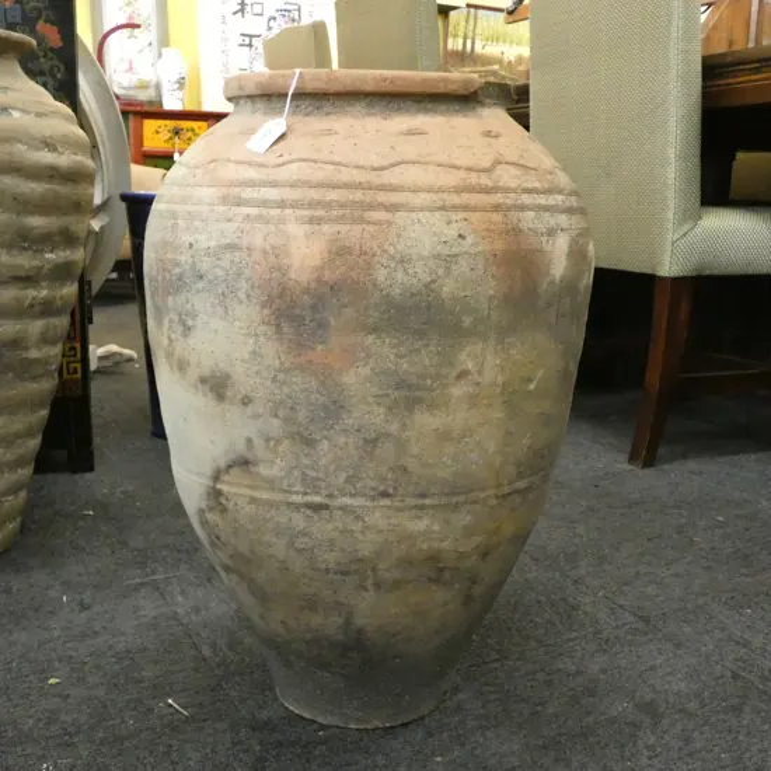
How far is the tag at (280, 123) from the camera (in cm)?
84.6
